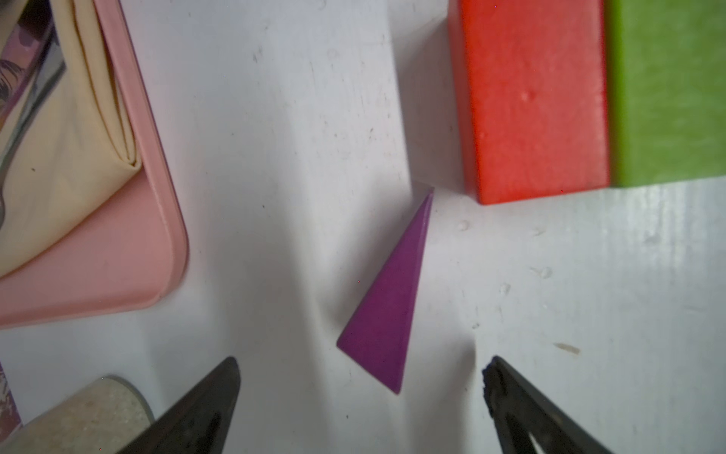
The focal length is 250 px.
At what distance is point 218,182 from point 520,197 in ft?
0.421

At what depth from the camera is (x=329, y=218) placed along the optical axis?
0.372 ft

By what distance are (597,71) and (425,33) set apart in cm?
5.5

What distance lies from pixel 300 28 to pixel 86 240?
6.89 inches

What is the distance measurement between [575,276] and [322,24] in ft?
0.425

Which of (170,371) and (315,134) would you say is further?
(170,371)

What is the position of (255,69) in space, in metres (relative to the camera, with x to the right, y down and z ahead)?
(-0.046, -0.062, 0.111)

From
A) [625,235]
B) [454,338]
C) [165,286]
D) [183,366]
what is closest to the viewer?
[625,235]

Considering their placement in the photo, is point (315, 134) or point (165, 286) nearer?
point (315, 134)

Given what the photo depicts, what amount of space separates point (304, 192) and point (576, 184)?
0.094m

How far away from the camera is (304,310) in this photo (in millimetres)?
125

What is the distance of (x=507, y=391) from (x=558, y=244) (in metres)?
0.050

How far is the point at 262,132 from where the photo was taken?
11.6 cm

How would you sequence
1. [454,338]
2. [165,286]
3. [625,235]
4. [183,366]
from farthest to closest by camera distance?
[183,366] → [165,286] → [454,338] → [625,235]

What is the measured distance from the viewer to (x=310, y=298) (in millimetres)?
123

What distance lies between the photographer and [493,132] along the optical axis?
6.5 centimetres

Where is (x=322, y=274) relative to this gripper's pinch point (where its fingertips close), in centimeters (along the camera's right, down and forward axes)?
(-1.8, -2.7, 2.4)

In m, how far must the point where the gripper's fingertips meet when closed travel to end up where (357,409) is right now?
0.048

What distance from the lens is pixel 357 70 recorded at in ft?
0.327

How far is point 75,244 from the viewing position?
159 millimetres

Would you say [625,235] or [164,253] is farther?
[164,253]

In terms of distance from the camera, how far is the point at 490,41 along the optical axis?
6.2 cm

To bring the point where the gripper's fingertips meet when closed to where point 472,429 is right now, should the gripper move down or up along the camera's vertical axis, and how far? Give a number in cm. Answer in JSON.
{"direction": "down", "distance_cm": 3.4}

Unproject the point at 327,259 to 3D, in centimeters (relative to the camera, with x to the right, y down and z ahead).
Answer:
(-1.6, 1.6, 11.7)

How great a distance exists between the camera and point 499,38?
2.41 inches

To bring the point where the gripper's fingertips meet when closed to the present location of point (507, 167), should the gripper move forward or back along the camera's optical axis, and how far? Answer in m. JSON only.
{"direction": "back", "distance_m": 0.030}

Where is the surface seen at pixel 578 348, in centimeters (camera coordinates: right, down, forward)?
(8.0, 4.4, 9.4)
